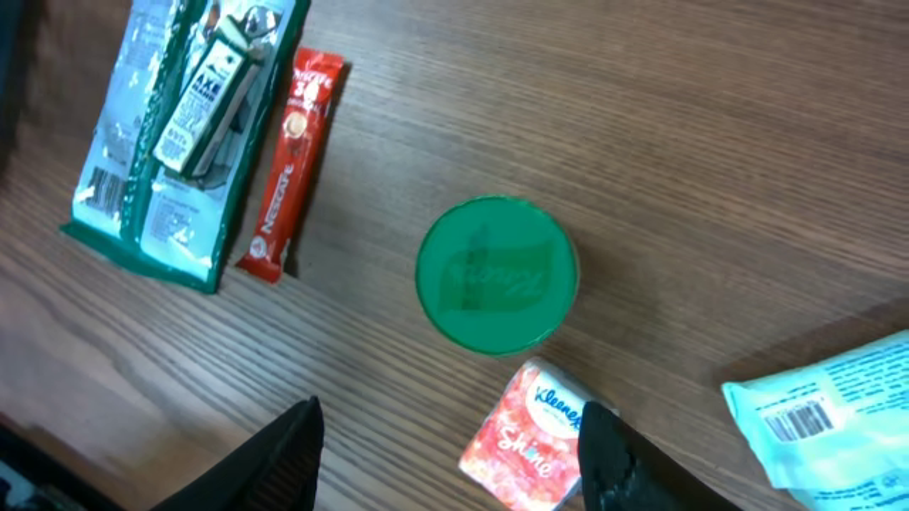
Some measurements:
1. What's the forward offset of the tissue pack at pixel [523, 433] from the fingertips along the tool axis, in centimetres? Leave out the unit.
11.0
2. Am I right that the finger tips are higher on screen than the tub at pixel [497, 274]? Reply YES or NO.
NO
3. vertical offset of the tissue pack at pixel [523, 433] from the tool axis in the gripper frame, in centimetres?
11.5 down
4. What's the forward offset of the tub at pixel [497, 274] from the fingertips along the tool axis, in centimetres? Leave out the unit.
9.5
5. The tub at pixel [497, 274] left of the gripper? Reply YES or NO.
NO
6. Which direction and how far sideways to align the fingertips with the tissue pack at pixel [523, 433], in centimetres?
3.8 right
